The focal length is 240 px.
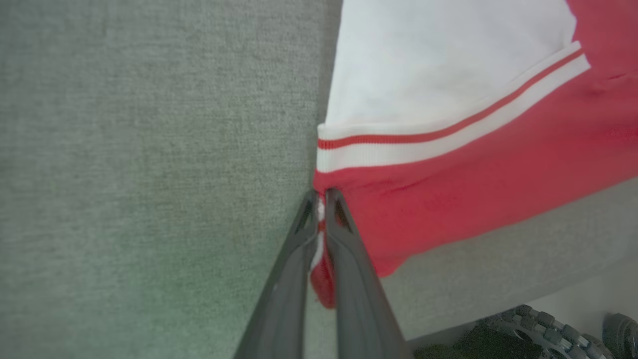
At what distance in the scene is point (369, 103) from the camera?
0.381 ft

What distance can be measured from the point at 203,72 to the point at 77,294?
9.4 cm

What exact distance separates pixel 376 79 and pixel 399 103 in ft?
0.06

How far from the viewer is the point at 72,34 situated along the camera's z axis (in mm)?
85

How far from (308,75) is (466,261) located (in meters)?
0.13

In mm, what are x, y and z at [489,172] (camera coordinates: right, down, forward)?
(93, -10, 130)

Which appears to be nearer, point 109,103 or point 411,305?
point 109,103

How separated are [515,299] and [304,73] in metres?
0.17

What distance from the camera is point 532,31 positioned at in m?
0.13

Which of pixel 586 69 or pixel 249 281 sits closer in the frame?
pixel 249 281

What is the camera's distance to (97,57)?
87mm

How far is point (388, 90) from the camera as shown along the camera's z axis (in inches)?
4.65

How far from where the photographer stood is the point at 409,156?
0.12 m

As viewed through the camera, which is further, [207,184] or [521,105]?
[521,105]

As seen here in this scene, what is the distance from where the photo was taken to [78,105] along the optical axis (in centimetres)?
8.5

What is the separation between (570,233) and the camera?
15.1cm

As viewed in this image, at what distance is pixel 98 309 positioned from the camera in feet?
0.27

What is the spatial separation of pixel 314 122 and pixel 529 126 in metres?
0.12

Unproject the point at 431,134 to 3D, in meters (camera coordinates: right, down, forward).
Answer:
(0.057, -0.028, 0.122)

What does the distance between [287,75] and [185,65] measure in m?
0.04

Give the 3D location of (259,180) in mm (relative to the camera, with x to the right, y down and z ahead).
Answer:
(-24, -4, 99)
